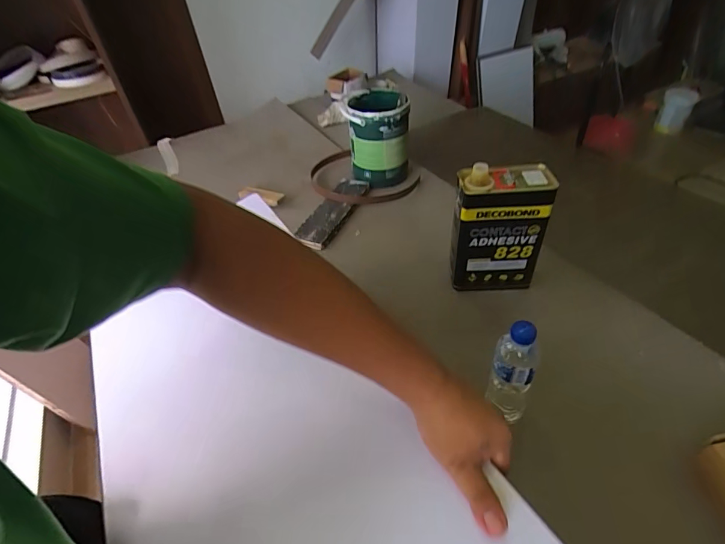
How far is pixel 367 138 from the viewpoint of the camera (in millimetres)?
1133

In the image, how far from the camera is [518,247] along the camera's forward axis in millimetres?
794

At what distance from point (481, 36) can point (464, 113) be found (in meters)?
0.586

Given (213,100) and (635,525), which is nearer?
(635,525)

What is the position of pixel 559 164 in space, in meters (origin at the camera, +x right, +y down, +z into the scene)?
(0.485, -0.265, 1.026)

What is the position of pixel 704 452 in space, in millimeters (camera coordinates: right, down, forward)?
(477, 252, 580)

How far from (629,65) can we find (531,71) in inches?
16.58

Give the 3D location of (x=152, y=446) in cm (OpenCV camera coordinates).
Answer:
(-28.3, 23.5, 56.0)

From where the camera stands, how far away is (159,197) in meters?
0.288

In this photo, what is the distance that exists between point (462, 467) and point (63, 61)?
6.568 feet

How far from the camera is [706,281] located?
84.5 cm

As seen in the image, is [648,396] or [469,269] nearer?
[648,396]

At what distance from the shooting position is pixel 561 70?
1.987m

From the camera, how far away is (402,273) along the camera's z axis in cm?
95.2

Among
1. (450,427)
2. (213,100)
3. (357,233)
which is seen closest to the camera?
(450,427)

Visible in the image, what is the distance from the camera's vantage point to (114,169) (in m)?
0.271

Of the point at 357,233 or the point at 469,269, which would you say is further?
the point at 357,233

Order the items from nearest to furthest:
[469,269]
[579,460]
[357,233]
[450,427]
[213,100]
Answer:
1. [450,427]
2. [579,460]
3. [469,269]
4. [357,233]
5. [213,100]

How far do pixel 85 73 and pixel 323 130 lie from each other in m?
0.942

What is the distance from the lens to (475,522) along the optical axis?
1.094 ft

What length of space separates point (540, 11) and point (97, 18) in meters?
1.988

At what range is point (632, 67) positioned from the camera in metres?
1.926

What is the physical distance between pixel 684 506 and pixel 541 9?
226.0 cm
